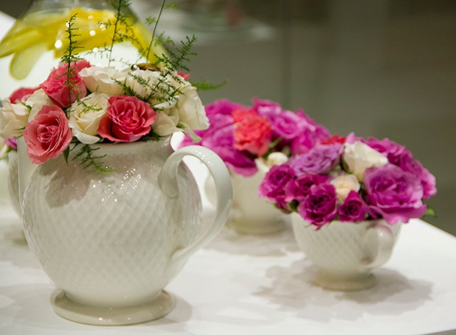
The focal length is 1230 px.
### Any idea how wide the white teacup @ <346, 251> is in cm? Round it. Tell me briefly.
Approximately 9 centimetres.

### 40 centimetres wide hole, the white porcelain teapot @ <118, 227> pass or not
yes

### Give me the longest visible dimension of the teapot base foot @ <112, 313>. Use cm. Round it. Tell me briefly.
Roughly 10 centimetres.

### distance the white porcelain teapot @ <118, 227> and the white teacup @ <346, 251>
Use cm. Round it. Tell me briefly.
Just about 24 centimetres.

